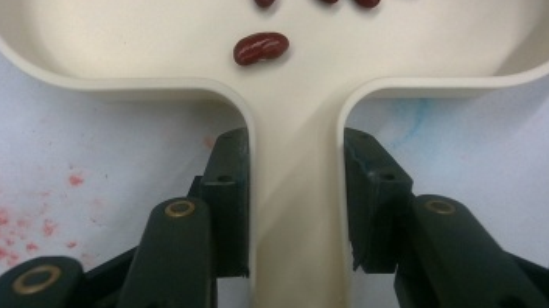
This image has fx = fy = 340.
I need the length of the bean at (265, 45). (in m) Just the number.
0.016
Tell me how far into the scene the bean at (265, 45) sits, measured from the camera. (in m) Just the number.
0.099
